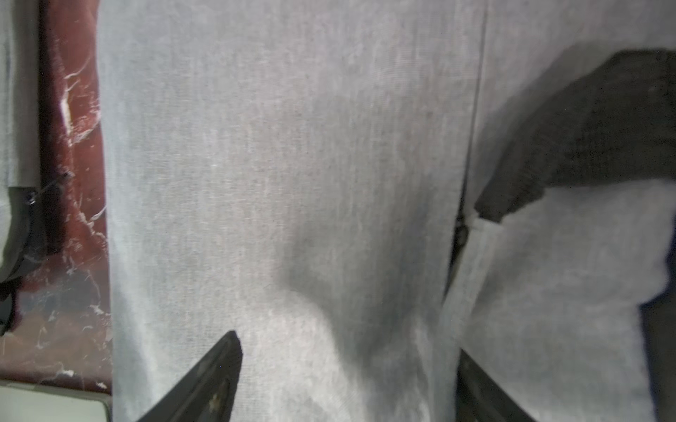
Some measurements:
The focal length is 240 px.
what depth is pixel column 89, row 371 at ~230 mm.
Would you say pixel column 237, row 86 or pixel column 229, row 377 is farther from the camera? Pixel column 237, row 86.
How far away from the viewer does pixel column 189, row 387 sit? ~67 mm.
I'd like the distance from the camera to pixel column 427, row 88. ~94 mm.
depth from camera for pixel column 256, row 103 ~118 mm.
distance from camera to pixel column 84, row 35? ~214 mm.
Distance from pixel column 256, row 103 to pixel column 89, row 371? ~301 mm.
